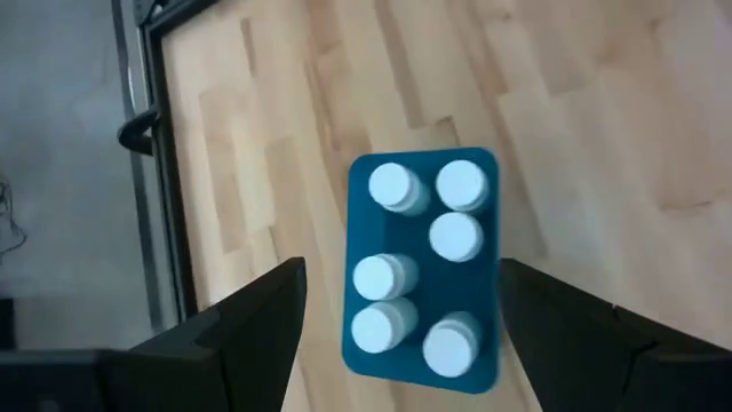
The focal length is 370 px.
Please tell me the depth of pixel [622, 90] as seen from the camera. Round it. about 31 centimeters
Is pixel [108, 295] further back in the scene than pixel [689, 22]? Yes or no? yes
In this image, is pixel [118, 204] over 400 centimeters away from the camera? Yes or no? no
Quick check: how far is pixel [653, 272] from pixel [108, 295]? Round it. about 217 centimeters
How far into the scene is pixel [37, 86], counting from the camera? Round it. about 232 centimeters
What distance separates pixel [653, 272] from the camera? Round it. about 29 centimeters
